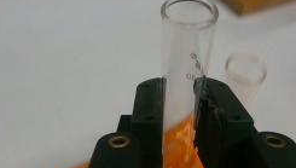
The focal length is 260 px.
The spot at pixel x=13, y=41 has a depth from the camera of twenty-five centimetres.
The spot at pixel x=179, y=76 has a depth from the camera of seven centimetres.
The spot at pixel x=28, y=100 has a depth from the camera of twenty-one centimetres.
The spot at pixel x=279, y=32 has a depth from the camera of twenty-eight centimetres.
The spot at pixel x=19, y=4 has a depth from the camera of thirty centimetres.
